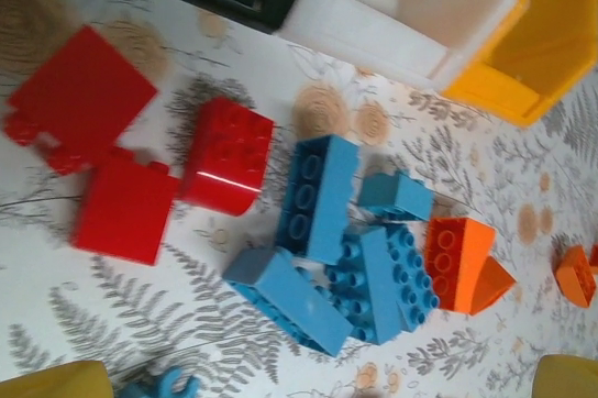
<question>The distance from the gripper fingertips to the red lego seen at (81, 99) is what?
1) 12 centimetres 2) 21 centimetres</question>
<answer>1</answer>
<question>Can you see if the orange-yellow bin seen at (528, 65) is left of the fingertips?
1) No 2) Yes</question>
<answer>1</answer>
<question>gripper pushed 64 centimetres where it points... still short of the orange-yellow bin?
1) No 2) Yes</question>
<answer>1</answer>
<question>how far ahead of the gripper tips is the long blue brick seen at (313, 222) along its axis
1) 12 centimetres 2) 37 centimetres 3) 6 centimetres 4) 21 centimetres</question>
<answer>1</answer>
